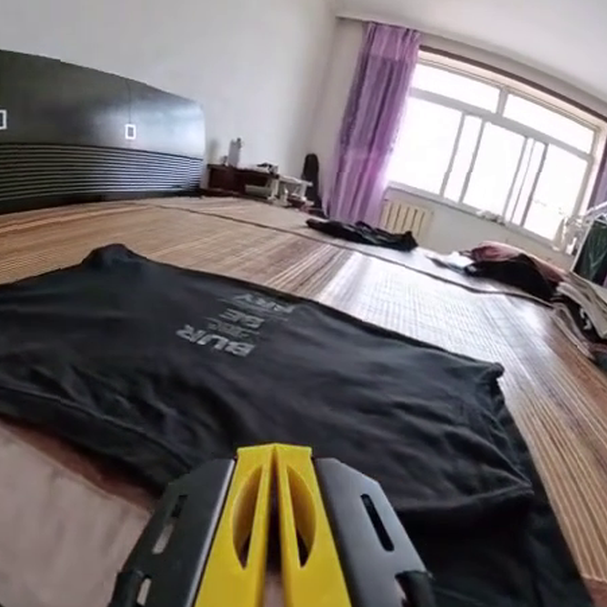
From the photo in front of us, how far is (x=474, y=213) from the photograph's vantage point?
532.7 cm

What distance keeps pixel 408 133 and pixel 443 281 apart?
15.641 feet

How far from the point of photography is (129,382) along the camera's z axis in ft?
1.193

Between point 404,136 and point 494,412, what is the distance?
18.659 feet

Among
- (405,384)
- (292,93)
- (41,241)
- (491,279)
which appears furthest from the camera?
(292,93)

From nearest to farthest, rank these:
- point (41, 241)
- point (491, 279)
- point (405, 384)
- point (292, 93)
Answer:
1. point (405, 384)
2. point (41, 241)
3. point (491, 279)
4. point (292, 93)

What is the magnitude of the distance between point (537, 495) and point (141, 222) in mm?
1316

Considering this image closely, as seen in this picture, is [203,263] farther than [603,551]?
Yes

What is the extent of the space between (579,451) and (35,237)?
1.258m

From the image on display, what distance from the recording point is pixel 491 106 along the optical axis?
5.109 metres

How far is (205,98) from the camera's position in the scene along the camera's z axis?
3.033 m

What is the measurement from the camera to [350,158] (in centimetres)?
542.2

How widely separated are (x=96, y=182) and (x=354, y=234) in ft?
4.761

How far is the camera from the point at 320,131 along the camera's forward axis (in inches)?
220.41

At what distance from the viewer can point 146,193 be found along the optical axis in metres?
2.451

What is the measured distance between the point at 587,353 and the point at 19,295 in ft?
4.269

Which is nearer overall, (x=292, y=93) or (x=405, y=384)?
(x=405, y=384)

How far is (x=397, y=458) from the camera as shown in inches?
13.58

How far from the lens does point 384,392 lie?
47.6 centimetres

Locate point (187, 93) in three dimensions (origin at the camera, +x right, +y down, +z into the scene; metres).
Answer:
(-0.851, -1.686, 2.788)

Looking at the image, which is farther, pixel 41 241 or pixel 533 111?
pixel 533 111

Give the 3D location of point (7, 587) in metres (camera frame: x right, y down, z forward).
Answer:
(-0.268, 0.233, 0.210)

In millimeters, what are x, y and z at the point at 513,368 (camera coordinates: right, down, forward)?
(431, 110, 717)
